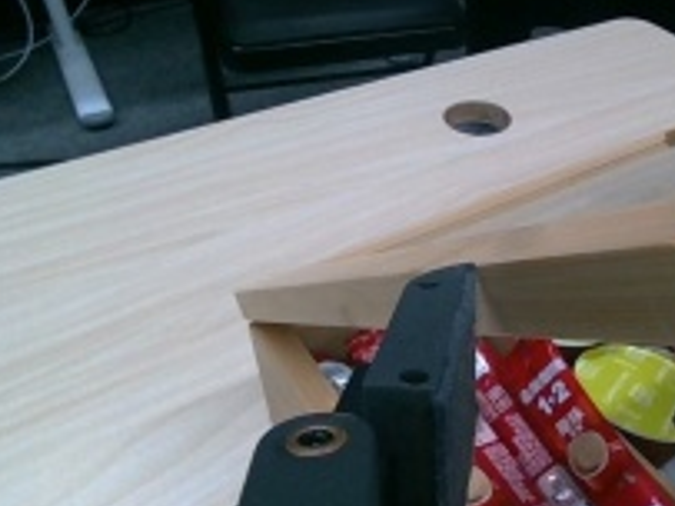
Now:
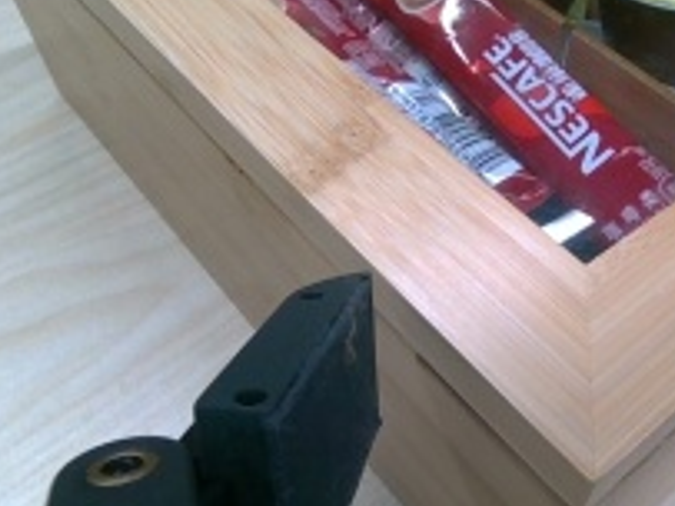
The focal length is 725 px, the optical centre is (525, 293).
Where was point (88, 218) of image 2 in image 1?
out of view
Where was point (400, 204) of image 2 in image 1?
out of view
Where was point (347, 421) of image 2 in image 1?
on the gripper
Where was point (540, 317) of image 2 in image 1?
out of view
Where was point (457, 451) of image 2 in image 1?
out of view
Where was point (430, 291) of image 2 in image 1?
out of view
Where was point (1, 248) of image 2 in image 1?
out of view
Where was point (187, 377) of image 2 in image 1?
out of view
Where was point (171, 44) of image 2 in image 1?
out of view
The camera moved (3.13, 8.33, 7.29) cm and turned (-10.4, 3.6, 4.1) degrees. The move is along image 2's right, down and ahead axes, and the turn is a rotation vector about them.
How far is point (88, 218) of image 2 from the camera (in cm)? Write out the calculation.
In image 1: out of view, so can't triangulate
Estimated depth ≈ 21.2 cm
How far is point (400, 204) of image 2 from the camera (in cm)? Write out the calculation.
In image 1: out of view, so can't triangulate
Estimated depth ≈ 11.0 cm
